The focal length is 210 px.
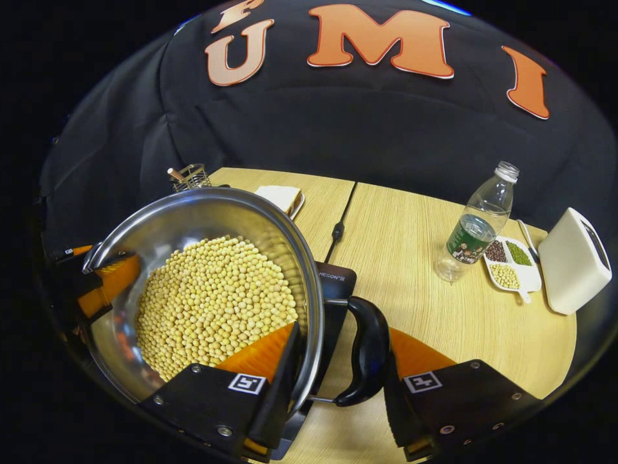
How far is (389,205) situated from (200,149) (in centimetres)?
73.9

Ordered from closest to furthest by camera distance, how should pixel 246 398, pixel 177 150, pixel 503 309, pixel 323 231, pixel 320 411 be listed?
pixel 246 398 → pixel 320 411 → pixel 503 309 → pixel 323 231 → pixel 177 150

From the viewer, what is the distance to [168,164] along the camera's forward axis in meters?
0.739

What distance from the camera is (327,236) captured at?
378 mm

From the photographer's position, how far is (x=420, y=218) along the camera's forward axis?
40.3cm

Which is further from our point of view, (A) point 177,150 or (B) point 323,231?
(A) point 177,150

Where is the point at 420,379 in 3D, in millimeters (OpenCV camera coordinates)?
(41, 62, 52)

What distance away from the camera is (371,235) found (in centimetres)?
36.3

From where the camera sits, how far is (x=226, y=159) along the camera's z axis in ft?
2.496

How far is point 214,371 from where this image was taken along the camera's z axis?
2.47 inches

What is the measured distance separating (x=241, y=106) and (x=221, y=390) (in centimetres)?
81.7

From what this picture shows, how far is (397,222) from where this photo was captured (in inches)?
15.44

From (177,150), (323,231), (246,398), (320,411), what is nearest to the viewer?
(246,398)

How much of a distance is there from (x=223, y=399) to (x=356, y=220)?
389 millimetres

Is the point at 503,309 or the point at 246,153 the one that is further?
the point at 246,153

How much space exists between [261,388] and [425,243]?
36.1cm

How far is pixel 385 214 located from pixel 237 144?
616mm

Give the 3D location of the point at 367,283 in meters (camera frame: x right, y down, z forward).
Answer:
(0.081, 0.080, 0.278)

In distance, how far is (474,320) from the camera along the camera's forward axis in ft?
0.647

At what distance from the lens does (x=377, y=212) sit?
1.389 ft

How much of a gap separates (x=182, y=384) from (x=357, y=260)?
11.67 inches

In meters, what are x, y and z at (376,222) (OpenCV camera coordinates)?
(0.128, -0.022, 0.393)

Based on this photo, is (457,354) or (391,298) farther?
(391,298)
